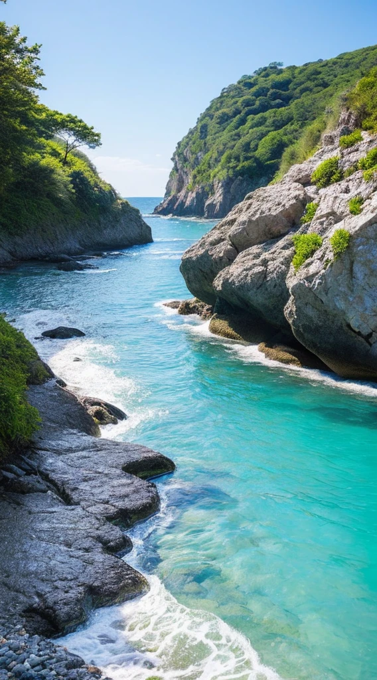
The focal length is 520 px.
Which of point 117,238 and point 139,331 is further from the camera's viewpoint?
point 117,238

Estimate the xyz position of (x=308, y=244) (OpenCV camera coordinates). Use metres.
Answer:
(3.86, -3.07, 16.56)

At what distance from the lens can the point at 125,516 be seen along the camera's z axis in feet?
29.0

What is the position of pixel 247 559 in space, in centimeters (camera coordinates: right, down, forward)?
(95, 354, 834)

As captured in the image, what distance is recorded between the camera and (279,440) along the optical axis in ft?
41.7

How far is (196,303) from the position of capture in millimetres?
26531

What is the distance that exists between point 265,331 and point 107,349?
6.25 metres

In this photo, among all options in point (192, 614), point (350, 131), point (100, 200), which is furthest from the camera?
point (100, 200)

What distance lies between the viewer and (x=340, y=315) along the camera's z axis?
1505cm

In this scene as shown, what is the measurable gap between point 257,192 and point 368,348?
949cm

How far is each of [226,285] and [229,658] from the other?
14896 mm

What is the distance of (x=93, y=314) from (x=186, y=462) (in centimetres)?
1645

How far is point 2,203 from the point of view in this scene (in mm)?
40188

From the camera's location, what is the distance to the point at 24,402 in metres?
10.3

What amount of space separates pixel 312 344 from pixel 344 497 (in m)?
6.98

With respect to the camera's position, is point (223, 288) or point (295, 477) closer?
point (295, 477)

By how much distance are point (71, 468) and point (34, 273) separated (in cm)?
2932

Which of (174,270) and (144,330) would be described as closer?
(144,330)

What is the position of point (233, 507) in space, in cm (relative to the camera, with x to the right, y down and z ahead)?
(85, 318, 980)

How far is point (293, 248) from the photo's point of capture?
703 inches

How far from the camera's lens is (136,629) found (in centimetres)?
661

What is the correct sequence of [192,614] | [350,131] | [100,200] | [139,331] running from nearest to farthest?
[192,614] < [350,131] < [139,331] < [100,200]

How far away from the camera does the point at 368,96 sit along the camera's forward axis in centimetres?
1841
